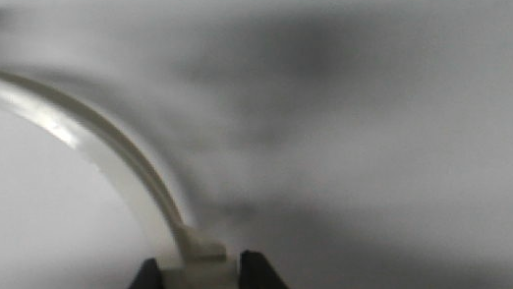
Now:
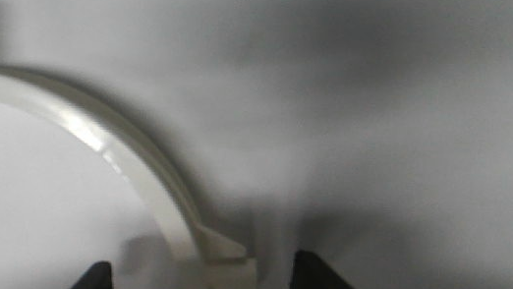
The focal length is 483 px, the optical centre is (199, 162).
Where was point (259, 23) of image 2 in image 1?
[219, 43]
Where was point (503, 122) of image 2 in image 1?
[418, 140]
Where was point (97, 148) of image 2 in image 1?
[75, 146]
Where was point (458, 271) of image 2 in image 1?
[378, 266]
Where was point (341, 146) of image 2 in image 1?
[284, 153]
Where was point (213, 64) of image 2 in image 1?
[178, 75]
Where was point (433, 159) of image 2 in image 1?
[360, 168]
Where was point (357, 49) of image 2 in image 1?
[300, 71]
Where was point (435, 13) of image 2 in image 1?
[366, 45]
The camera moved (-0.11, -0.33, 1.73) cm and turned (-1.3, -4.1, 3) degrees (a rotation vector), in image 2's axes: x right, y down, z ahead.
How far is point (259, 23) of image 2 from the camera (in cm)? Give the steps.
In image 1: (219, 43)
Lens distortion: small
Corrected for the turn = (219, 43) rotated by (1.3, 4.1, -3) degrees = (247, 29)
Parallax in x = 247 - 259 = -12 px
Pixels from centre = 247 - 199 = 48 px
Depth = (focal length * move right - pixels from centre * move ahead) / parallax = (483 * (-0.11) - 48 * 1.73) / (-12) = (-53.13 - 83.04) / (-12) = -136.17 / (-12) = 11.3 cm
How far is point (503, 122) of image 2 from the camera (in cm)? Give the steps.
In image 1: (418, 140)
Lens distortion: small
Corrected for the turn = (418, 140) rotated by (1.3, 4.1, -3) degrees = (460, 115)
Parallax in x = 460 - 503 = -43 px
Pixels from centre = 460 - 199 = 261 px
Depth = (focal length * move right - pixels from centre * move ahead) / parallax = (483 * (-0.11) - 261 * 1.73) / (-43) = (-53.13 - 451.53) / (-43) = -504.66 / (-43) = 11.7 cm
